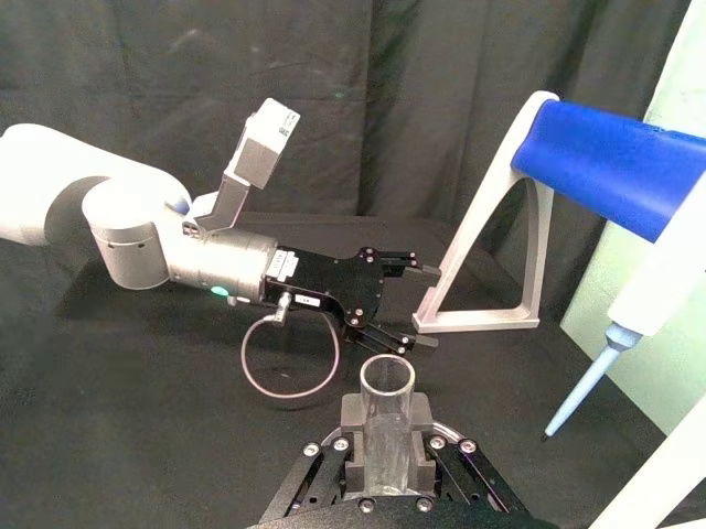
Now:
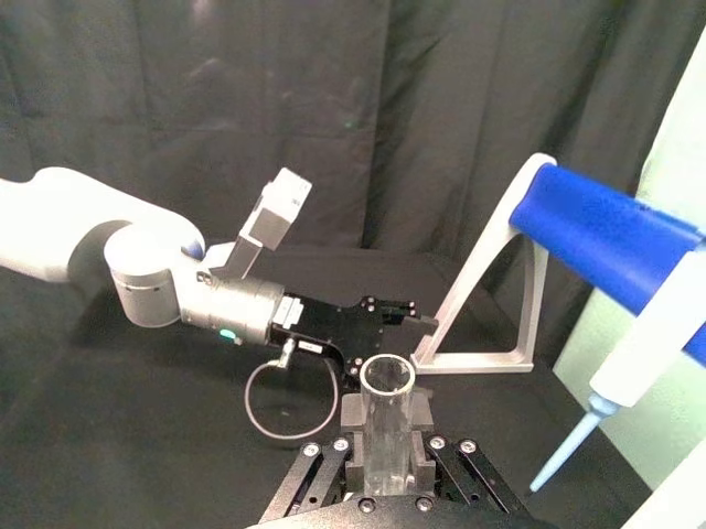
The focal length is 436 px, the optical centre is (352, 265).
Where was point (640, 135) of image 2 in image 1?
[641, 82]
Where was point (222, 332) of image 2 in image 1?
[213, 289]
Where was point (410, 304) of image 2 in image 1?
[411, 255]
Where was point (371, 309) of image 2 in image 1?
[369, 260]
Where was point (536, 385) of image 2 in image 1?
[543, 340]
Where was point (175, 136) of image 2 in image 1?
[158, 104]
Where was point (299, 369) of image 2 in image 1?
[297, 333]
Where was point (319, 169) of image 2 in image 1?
[309, 133]
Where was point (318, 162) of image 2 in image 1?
[308, 126]
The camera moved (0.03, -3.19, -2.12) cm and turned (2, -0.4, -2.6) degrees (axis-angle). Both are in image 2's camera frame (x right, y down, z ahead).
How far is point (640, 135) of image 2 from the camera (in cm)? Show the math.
Match in image 1: (641, 82)
Lens distortion: small
Corrected for the turn = (641, 82) rotated by (-2, 0.4, 2.6) degrees = (649, 112)
Parallax in y = 112 - 135 = -23 px
Pixels from centre = 112 - 265 = -153 px
Depth = (focal length × move down - pixels from centre × move ahead) / parallax = (436 × (-3.19) - (-153) × (-2.12)) / (-23) = (-1390.84 - 324.36) / (-23) = -1715.2 / (-23) = 74.6 cm
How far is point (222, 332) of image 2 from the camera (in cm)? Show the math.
Match in image 1: (213, 289)
Lens distortion: small
Corrected for the turn = (213, 289) rotated by (-2, 0.4, 2.6) degrees = (215, 298)
Parallax in y = 298 - 332 = -34 px
Pixels from centre = 298 - 265 = 33 px
Depth = (focal length × move down - pixels from centre × move ahead) / parallax = (436 × (-3.19) - 33 × (-2.12)) / (-34) = (-1390.84 - (-69.96)) / (-34) = -1320.88 / (-34) = 38.8 cm
